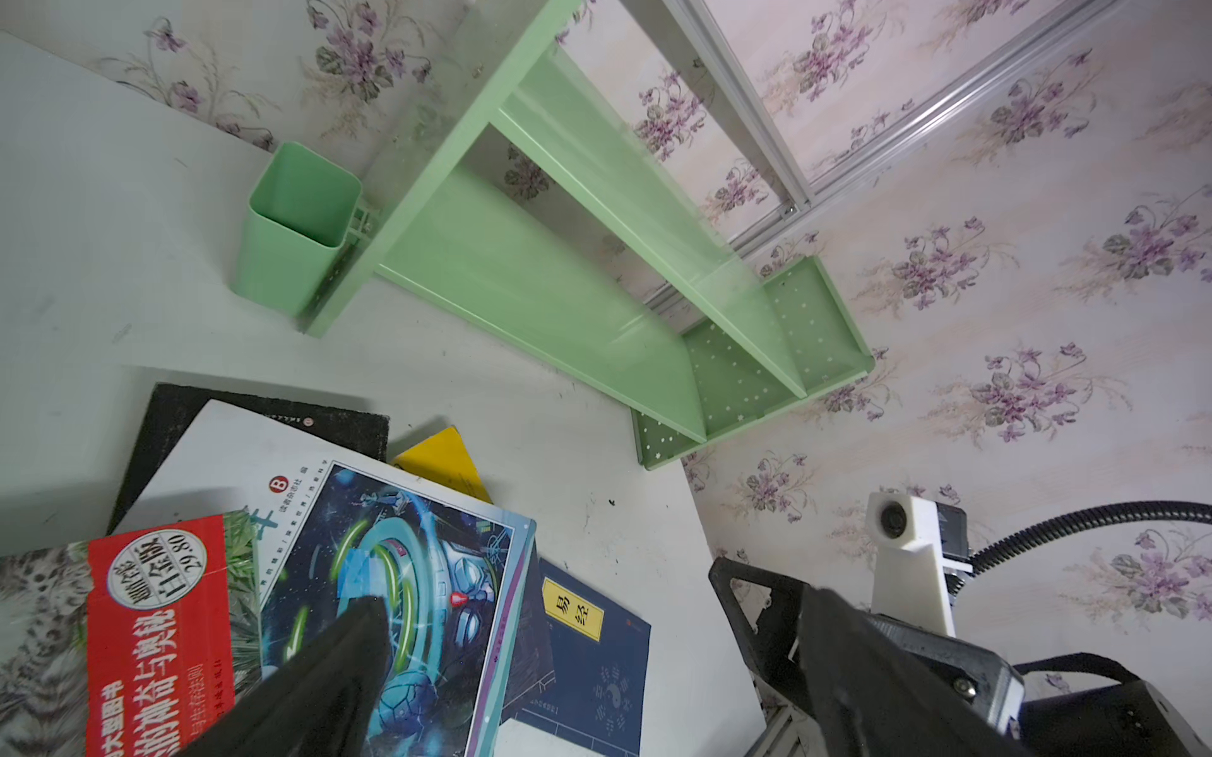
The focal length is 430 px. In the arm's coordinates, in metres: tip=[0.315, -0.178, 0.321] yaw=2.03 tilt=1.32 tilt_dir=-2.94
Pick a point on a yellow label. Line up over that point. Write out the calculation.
Yellow label: at (574, 610)
Spot straight below the gripper: (230, 726)
Gap right in the picture ~ 0.267 m
Gap up in the picture ~ 0.109 m
Picture right, in the arm's axes = (cos(yaw), sin(yaw)) = (cos(2.03), sin(2.03)) = (-0.443, 0.896)
Picture up, in the arm's axes = (-sin(yaw), cos(yaw)) = (-0.896, -0.443)
Move = gap right * picture right + gap up * picture up = 0.267 * (-0.443, 0.896) + 0.109 * (-0.896, -0.443) = (-0.216, 0.191) m
New position = tip + move = (0.315, -0.178) + (-0.216, 0.191) = (0.099, 0.013) m
Length of the move = sqrt((-0.216)**2 + 0.191**2) = 0.288 m
Lined up before the move (within 0.02 m)? 0.288 >= 0.02, so no
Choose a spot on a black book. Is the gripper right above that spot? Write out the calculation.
Black book: at (355, 429)
Spot straight below the gripper: (230, 726)
Gap right in the picture ~ -0.011 m (measured parallel to the ground, though from here the point appears right of the landing spot)
Gap up in the picture ~ 0.179 m
Picture right, in the arm's axes = (cos(yaw), sin(yaw)) = (cos(2.03), sin(2.03)) = (-0.443, 0.896)
Picture up, in the arm's axes = (-sin(yaw), cos(yaw)) = (-0.896, -0.443)
Move = gap right * picture right + gap up * picture up = -0.011 * (-0.443, 0.896) + 0.179 * (-0.896, -0.443) = (-0.156, -0.089) m
New position = tip + move = (0.315, -0.178) + (-0.156, -0.089) = (0.159, -0.267) m
Length of the move = sqrt((-0.156)**2 + (-0.089)**2) = 0.180 m
Lined up (within 0.02 m)? 0.180 >= 0.02, so no
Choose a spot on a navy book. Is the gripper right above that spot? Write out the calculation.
Navy book: at (587, 708)
Spot straight below the gripper: (230, 726)
Gap right in the picture ~ 0.294 m
Gap up in the picture ~ 0.031 m
Picture right, in the arm's axes = (cos(yaw), sin(yaw)) = (cos(2.03), sin(2.03)) = (-0.443, 0.896)
Picture up, in the arm's axes = (-sin(yaw), cos(yaw)) = (-0.896, -0.443)
Move = gap right * picture right + gap up * picture up = 0.294 * (-0.443, 0.896) + 0.031 * (-0.896, -0.443) = (-0.158, 0.250) m
New position = tip + move = (0.315, -0.178) + (-0.158, 0.250) = (0.157, 0.072) m
Length of the move = sqrt((-0.158)**2 + 0.250**2) = 0.296 m
Lined up (within 0.02 m)? 0.296 >= 0.02, so no
